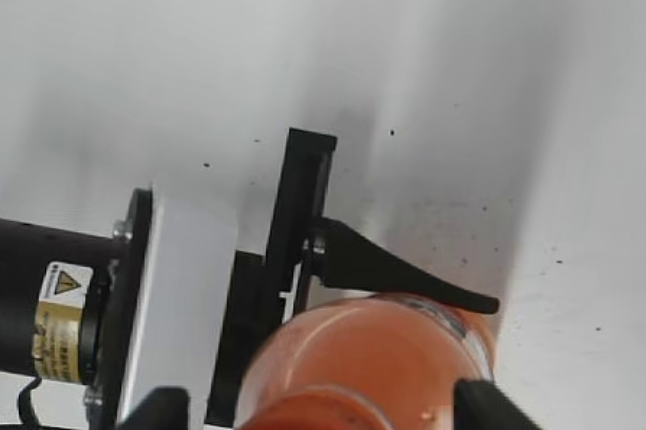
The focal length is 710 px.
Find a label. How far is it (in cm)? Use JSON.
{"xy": [67, 283], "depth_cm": 23.7}
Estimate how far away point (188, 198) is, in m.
0.178
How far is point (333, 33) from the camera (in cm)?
34.6
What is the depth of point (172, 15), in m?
0.365
